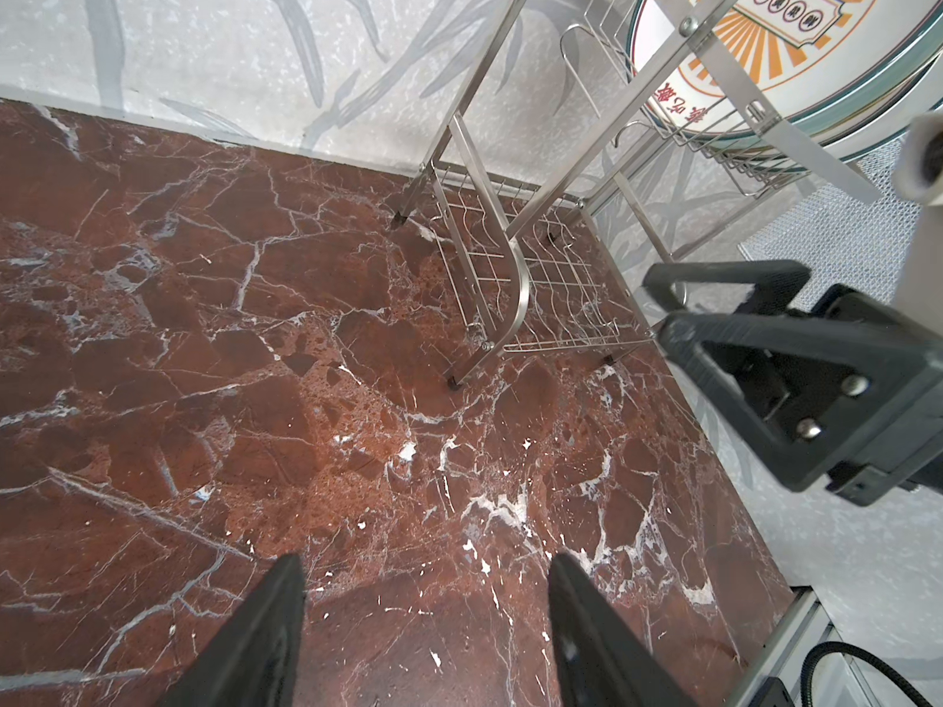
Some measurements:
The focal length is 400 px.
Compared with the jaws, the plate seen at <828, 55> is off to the right.
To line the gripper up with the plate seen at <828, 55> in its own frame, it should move 10.8 inches to the right and 5.3 inches up.
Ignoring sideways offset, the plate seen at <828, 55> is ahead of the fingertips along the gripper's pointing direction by 10.6 inches.
